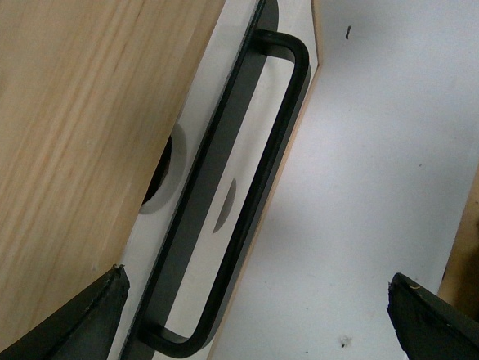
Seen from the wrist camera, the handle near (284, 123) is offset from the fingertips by 2.1 cm right.
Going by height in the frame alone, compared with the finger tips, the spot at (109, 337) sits lower.
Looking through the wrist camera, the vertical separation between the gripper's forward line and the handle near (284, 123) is 2.3 cm up.
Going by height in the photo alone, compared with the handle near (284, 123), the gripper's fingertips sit lower.
